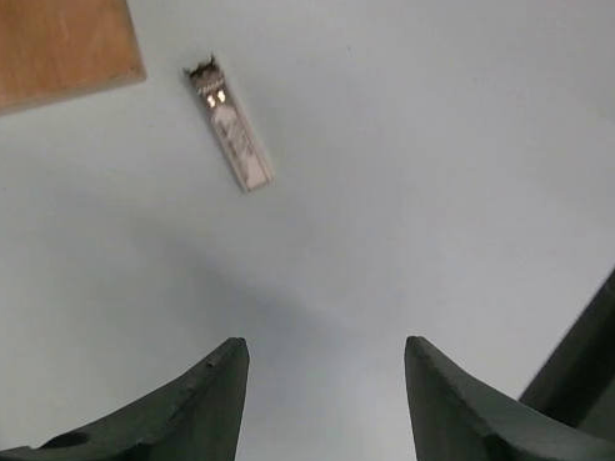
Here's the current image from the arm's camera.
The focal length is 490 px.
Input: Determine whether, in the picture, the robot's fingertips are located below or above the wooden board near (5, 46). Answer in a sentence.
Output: In the picture, the robot's fingertips are below the wooden board near (5, 46).
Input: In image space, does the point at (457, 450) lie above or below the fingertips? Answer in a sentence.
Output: The point at (457, 450) appears below the fingertips in the picture.
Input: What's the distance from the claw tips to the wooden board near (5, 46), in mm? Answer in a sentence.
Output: Measured from the fingertips, the wooden board near (5, 46) is 181 mm away.
